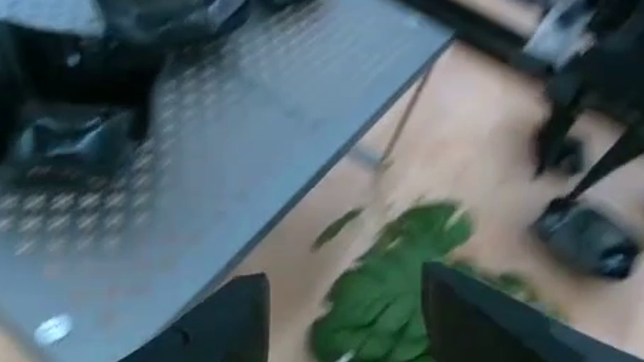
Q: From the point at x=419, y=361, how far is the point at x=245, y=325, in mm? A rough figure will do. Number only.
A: 176
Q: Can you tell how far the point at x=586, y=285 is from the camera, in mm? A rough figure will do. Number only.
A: 419
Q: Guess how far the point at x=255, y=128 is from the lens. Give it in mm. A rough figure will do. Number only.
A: 249
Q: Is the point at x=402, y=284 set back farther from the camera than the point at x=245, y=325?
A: Yep.
